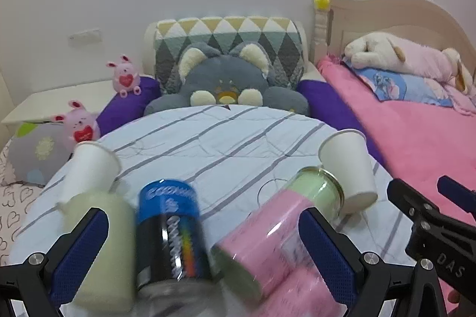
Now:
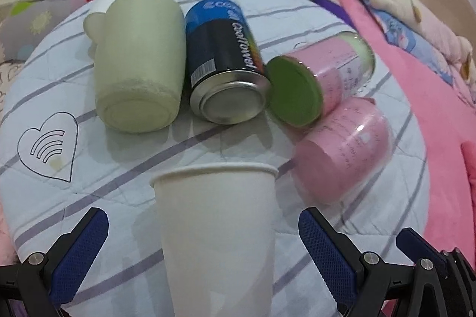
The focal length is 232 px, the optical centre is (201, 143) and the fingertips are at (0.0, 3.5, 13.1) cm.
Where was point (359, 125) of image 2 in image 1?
[296, 308]
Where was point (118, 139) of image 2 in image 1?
[96, 314]
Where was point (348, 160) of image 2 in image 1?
out of view
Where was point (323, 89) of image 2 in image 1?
[261, 278]
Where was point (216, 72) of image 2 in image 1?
[151, 281]
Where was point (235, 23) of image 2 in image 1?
[172, 218]
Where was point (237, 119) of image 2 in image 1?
[188, 301]
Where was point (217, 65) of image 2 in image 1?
[152, 274]
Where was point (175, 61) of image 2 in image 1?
[122, 266]
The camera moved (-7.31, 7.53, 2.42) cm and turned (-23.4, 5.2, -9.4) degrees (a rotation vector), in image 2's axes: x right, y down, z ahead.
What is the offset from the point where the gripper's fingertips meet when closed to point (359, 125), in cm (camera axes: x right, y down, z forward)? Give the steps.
Match in image 1: (296, 308)
Lens distortion: too large to triangulate
Depth by eye ~ 13.4 cm
Right of the camera ~ 11.0 cm
Down from the camera ~ -1.3 cm
Offset = (right, down, depth) - fingertips = (11.0, -1.3, 13.4) - (0.0, 3.5, 13.1) = (11.0, -4.8, 0.3) cm
Between the fingers? no
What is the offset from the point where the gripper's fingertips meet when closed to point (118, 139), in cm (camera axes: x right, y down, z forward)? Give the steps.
Match in image 1: (96, 314)
Lens distortion: too large to triangulate
Depth by eye ~ 17.0 cm
Right of the camera ~ -6.4 cm
Down from the camera ~ -0.3 cm
Offset = (right, down, depth) - fingertips = (-6.4, -0.3, 17.0) - (0.0, 3.5, 13.1) = (-6.4, -3.8, 3.9) cm
Between the fingers? no
